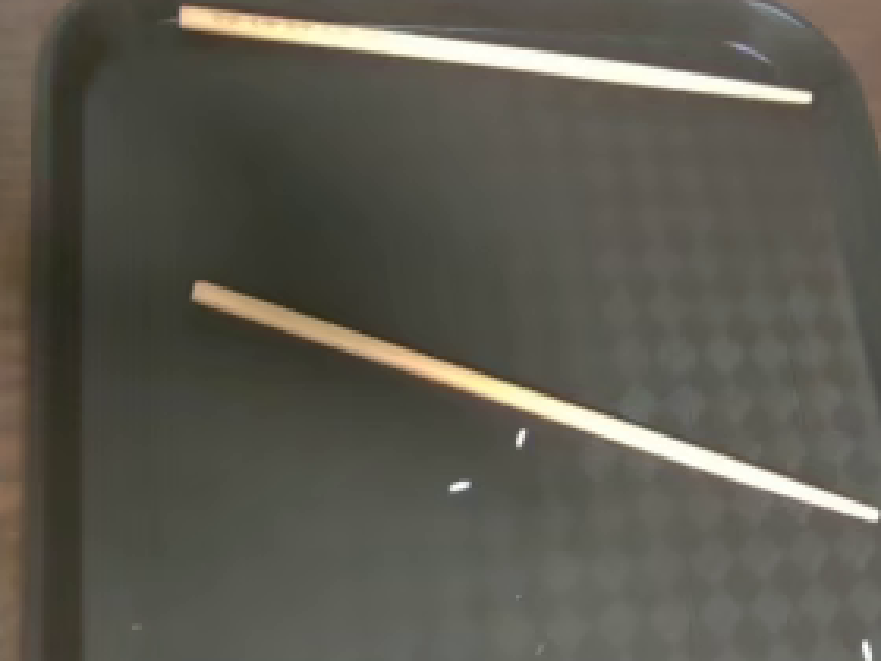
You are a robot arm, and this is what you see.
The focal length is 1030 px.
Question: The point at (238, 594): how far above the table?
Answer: 0.0 centimetres

